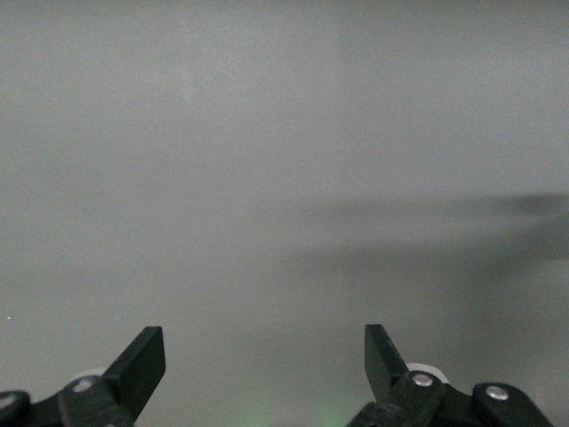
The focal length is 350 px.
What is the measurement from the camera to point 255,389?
24.21 inches

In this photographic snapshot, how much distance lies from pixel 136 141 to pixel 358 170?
331 mm

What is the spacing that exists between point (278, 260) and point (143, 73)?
1.103 ft

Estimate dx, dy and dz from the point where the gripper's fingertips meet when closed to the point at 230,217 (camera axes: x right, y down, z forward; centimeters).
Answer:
(-7.7, -6.2, 36.8)

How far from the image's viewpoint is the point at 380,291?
56.0cm

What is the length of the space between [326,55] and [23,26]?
415 mm

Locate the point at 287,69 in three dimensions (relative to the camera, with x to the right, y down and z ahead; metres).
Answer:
(0.000, -0.204, 0.475)

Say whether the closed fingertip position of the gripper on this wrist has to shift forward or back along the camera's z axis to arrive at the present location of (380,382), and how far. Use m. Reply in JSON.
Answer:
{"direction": "back", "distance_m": 0.040}

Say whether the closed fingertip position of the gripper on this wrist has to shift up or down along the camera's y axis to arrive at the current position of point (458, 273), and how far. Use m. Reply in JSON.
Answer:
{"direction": "down", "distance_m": 0.028}

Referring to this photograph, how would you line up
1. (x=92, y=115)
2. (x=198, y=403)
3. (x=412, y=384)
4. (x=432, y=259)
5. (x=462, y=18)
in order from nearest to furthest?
1. (x=412, y=384)
2. (x=462, y=18)
3. (x=92, y=115)
4. (x=432, y=259)
5. (x=198, y=403)

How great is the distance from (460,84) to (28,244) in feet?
2.30

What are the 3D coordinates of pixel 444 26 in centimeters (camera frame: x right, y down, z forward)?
(21.2, -25.6, 45.8)

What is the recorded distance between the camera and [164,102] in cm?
49.0

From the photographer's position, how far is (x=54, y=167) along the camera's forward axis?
51.7 cm

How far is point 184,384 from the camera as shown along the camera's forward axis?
616 mm

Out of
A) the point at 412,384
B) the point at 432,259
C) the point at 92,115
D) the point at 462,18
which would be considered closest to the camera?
the point at 412,384

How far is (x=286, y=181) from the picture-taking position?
0.52 metres

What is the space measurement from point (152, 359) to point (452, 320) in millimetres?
558

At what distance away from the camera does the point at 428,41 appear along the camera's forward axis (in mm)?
463

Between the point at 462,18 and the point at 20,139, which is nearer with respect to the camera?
the point at 462,18

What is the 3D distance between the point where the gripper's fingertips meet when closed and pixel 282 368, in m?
0.48

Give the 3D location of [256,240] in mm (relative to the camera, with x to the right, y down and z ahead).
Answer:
(-48, 36, 541)

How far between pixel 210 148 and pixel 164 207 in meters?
0.12

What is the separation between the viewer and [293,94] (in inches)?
19.06

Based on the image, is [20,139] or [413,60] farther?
[20,139]

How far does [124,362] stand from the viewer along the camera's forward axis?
0.12 m

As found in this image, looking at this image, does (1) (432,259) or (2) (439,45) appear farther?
(1) (432,259)
